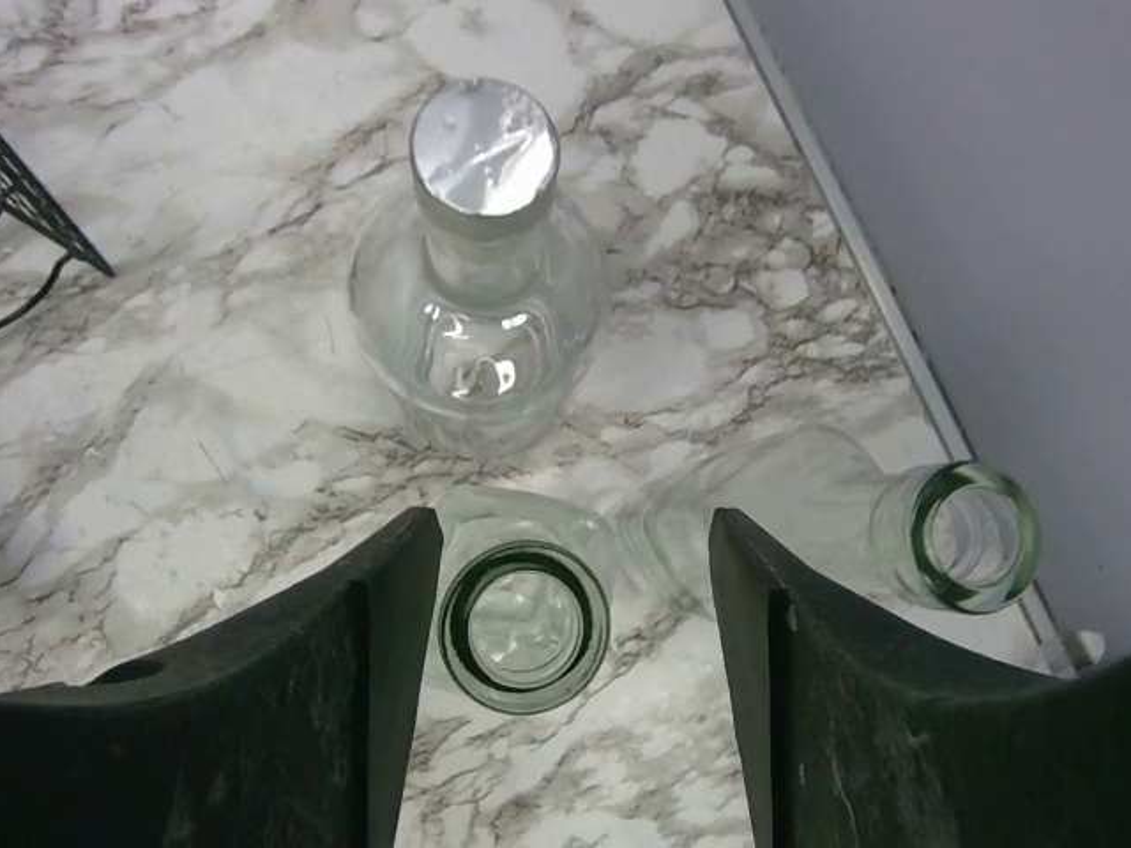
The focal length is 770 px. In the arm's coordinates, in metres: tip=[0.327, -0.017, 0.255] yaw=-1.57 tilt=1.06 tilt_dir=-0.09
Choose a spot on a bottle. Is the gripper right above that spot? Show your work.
Bottle: pixel (478, 264)
Going straight down, the gripper lands at: (528, 551)
Gap right in the picture ≈ -0.021 m
Gap up in the picture ≈ 0.067 m
Picture right, in the arm's axes = (cos(yaw), sin(yaw)) = (cos(-1.57), sin(-1.57)) = (0.001, -1.000)
Picture up, in the arm's axes = (-sin(yaw), cos(yaw)) = (1.000, 0.001)
Move = gap right * picture right + gap up * picture up = -0.021 * (0.001, -1.000) + 0.067 * (1.000, 0.001) = (0.067, 0.021) m
Goal = tip + move = (0.327, -0.017) + (0.067, 0.021) = (0.394, 0.004) m
Distance to move = sqrt(0.067^2 + 0.021^2) = 0.070 m
Lined up (within 0.02 m)? 0.070 >= 0.02, so no
